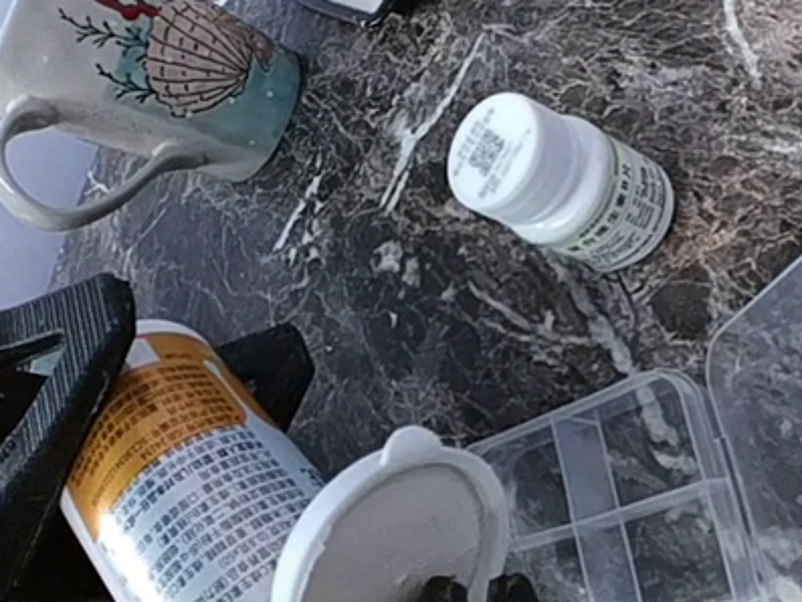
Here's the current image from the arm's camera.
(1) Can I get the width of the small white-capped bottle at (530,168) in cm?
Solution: 2.7 cm
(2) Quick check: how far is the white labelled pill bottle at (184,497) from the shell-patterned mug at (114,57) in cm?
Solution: 20.9 cm
